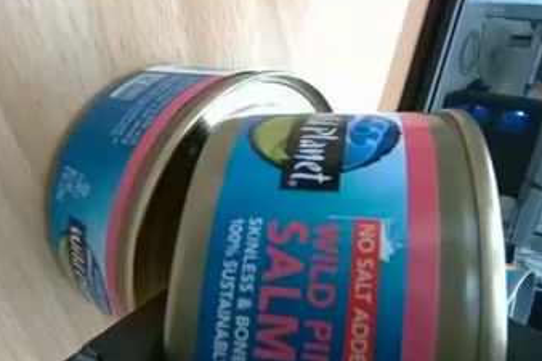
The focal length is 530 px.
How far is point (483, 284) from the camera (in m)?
0.075
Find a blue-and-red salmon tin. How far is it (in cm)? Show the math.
Location: (335, 339)
Edge pixels: (167, 308), (505, 308)
Apparent size = 505 - 167 = 338 px
True size ~ 4.9 cm
Depth = focal length * true size / apparent size = 530 * 4.9 / 338 = 7.7 cm
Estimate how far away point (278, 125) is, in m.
0.099
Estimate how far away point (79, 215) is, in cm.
13.3
